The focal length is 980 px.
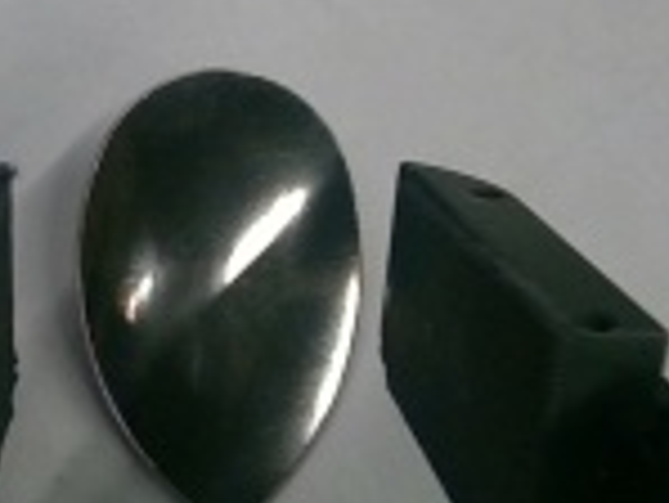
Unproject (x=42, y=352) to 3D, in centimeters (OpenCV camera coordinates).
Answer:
(-3.2, 1.1, 10.5)

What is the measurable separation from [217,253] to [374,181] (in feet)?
0.140

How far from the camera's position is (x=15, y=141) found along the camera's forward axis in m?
0.126

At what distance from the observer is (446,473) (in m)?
0.090

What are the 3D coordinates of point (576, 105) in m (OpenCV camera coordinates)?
(0.036, -0.023, 0.161)

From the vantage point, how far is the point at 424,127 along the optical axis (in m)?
0.150

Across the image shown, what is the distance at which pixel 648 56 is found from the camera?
0.170 metres

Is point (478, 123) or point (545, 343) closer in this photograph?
point (545, 343)

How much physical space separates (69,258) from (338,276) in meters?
0.031

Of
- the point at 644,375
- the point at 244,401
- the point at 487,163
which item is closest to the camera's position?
the point at 644,375

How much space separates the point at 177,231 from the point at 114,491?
0.103 ft

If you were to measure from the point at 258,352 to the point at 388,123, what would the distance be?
57 mm

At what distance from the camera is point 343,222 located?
0.111 metres

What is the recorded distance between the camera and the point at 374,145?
14.5 cm

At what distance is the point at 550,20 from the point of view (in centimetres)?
16.7

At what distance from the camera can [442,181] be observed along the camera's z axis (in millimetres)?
96

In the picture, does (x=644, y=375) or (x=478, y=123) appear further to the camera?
(x=478, y=123)
